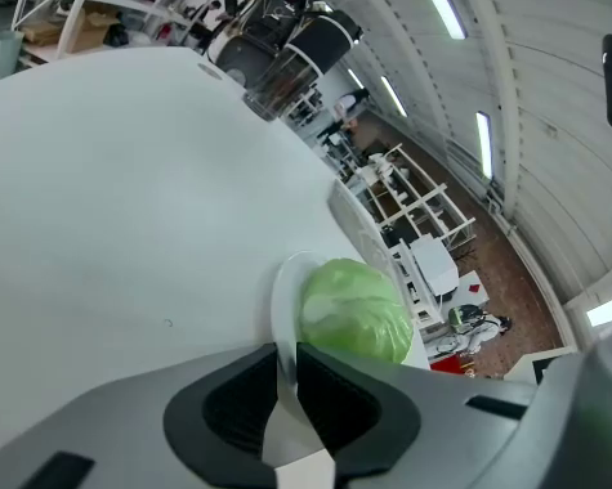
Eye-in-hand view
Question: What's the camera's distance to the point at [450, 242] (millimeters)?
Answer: 3335 millimeters

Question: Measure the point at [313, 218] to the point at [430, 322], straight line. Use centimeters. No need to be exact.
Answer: 195 centimeters

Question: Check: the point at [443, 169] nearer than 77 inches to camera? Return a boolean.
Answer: false

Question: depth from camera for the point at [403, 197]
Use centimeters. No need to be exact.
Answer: 421 centimeters

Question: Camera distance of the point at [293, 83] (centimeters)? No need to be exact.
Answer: 30 centimeters

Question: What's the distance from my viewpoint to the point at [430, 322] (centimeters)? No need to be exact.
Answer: 163 centimeters

